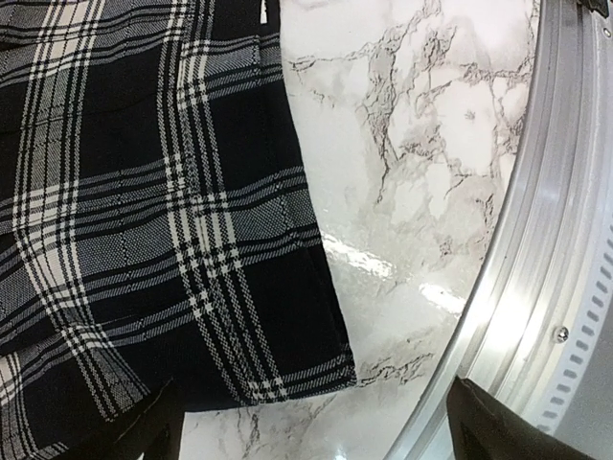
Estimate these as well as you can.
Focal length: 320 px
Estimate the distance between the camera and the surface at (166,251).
12.0 centimeters.
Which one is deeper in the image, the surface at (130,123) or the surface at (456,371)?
The surface at (456,371).
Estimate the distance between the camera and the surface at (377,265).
14.8 centimeters.
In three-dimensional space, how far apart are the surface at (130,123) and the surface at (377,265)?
13.3 centimeters.
